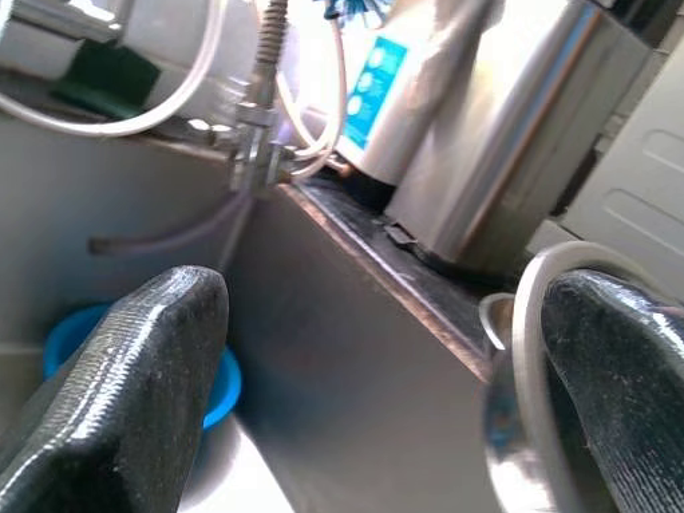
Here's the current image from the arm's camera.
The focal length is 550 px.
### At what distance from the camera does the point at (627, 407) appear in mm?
Roughly 74 mm

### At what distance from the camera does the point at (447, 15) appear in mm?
Roughly 457 mm

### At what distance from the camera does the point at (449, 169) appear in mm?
Roughly 447 mm

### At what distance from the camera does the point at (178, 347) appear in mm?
Roughly 74 mm

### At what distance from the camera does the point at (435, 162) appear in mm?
Roughly 464 mm

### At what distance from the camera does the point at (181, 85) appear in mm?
Roughly 484 mm

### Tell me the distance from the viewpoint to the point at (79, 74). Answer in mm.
Roughly 430 mm

